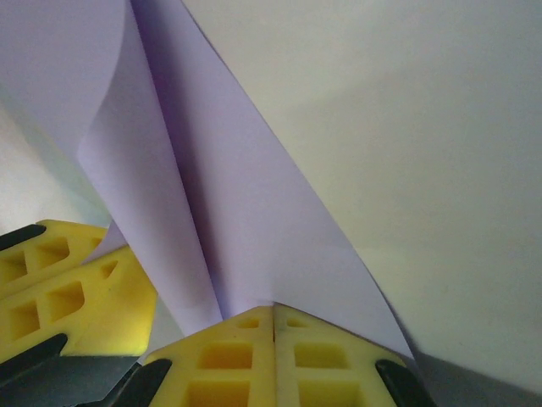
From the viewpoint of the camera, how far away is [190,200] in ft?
0.29

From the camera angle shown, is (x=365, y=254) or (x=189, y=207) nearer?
(x=365, y=254)

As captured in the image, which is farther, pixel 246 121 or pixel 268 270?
pixel 268 270

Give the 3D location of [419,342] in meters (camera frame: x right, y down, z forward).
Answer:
(0.029, 0.027, 0.065)

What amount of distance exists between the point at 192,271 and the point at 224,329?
0.068 feet

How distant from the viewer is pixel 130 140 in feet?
0.20

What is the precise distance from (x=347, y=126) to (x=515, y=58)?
0.02 meters

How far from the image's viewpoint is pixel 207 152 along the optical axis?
0.07 metres

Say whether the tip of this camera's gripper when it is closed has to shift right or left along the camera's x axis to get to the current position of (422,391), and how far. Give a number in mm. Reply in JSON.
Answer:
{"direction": "right", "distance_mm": 24}

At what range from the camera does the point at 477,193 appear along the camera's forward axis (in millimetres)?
42

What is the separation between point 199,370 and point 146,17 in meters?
0.07

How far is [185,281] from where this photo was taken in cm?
9.1

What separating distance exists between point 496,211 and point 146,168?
2.36 inches

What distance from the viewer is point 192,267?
3.55 inches

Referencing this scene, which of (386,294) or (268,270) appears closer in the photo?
(386,294)

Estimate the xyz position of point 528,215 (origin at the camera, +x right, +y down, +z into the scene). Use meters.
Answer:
(0.031, 0.001, 0.040)

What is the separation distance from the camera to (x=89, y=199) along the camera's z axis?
0.16m

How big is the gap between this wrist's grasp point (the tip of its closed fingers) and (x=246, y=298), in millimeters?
13

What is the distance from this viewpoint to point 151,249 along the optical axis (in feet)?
0.26

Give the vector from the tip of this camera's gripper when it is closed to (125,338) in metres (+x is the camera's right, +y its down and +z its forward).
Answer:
(-0.049, 0.011, 0.015)

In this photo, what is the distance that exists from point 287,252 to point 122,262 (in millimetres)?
63

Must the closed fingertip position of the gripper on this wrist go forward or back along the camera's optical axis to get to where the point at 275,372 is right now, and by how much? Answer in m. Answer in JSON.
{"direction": "back", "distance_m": 0.033}

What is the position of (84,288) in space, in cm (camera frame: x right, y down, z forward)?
(-5.8, 2.7, 10.3)

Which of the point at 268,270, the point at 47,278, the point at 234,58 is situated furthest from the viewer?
the point at 47,278

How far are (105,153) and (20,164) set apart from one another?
19.8 centimetres

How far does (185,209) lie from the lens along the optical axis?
0.268 ft

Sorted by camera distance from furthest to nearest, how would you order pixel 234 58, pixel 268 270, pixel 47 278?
1. pixel 47 278
2. pixel 268 270
3. pixel 234 58
